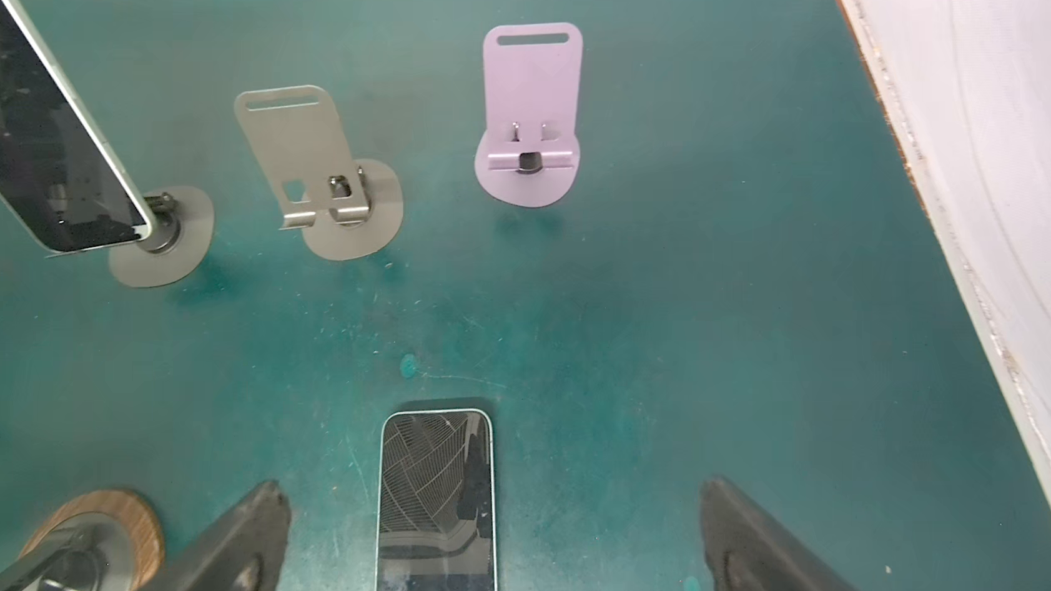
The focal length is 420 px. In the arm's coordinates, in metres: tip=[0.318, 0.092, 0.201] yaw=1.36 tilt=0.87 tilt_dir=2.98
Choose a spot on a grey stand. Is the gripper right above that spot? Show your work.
Grey stand: at (178, 252)
Spot straight below the gripper: (507, 471)
Error right in the picture ≈ -0.255 m
Error up in the picture ≈ 0.149 m
Picture right, in the arm's axes = (cos(yaw), sin(yaw)) = (cos(1.36), sin(1.36)) = (0.209, 0.978)
Picture up, in the arm's axes = (-sin(yaw), cos(yaw)) = (-0.978, 0.209)
Move = error right × picture right + error up × picture up = -0.255 × (0.209, 0.978) + 0.149 × (-0.978, 0.209) = (-0.199, -0.218) m
Goal = tip + move = (0.318, 0.092) + (-0.199, -0.218) = (0.119, -0.126) m
Distance to move = √((-0.199)² + (-0.218)²) = 0.295 m
Lined up (within 0.02 m)? 0.295 ≥ 0.02, so no
